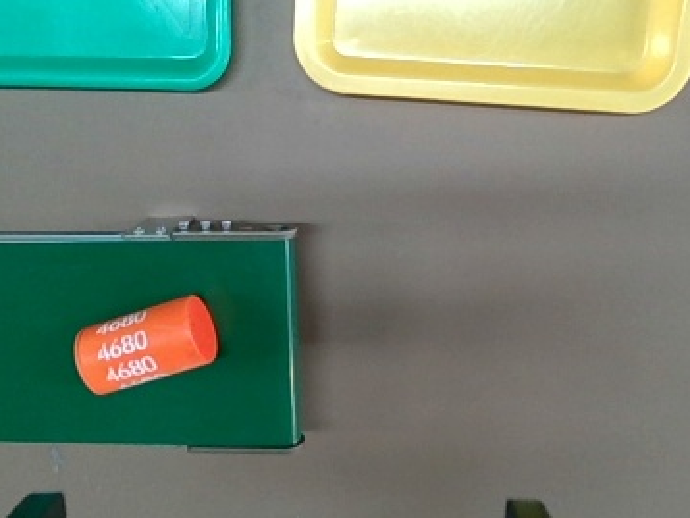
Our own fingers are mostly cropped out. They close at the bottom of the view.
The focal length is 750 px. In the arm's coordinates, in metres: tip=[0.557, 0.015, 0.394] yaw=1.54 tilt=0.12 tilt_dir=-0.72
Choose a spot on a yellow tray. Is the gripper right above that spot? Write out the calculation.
Yellow tray: pixel (529, 39)
Where the gripper would land: (362, 216)
Offset right in the picture: about 0.117 m
Offset up in the picture: about 0.125 m
Picture right, in the arm's axes = (cos(yaw), sin(yaw)) = (cos(1.54), sin(1.54)) = (0.031, 1.000)
Picture up, in the arm's axes = (-sin(yaw), cos(yaw)) = (-1.000, 0.031)
Move = offset right * picture right + offset up * picture up = 0.117 * (0.031, 1.000) + 0.125 * (-1.000, 0.031) = (-0.121, 0.121) m
New position = tip + move = (0.557, 0.015) + (-0.121, 0.121) = (0.436, 0.136) m
Length of the move = sqrt((-0.121)^2 + 0.121^2) = 0.171 m
Lined up (within 0.02 m)? 0.171 >= 0.02, so no
